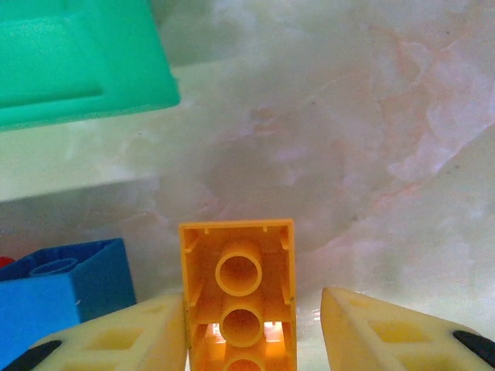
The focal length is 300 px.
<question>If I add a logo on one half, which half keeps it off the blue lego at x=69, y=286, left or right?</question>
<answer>right</answer>
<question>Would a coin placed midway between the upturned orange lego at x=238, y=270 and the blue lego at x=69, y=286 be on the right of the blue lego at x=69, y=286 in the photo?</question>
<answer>yes</answer>
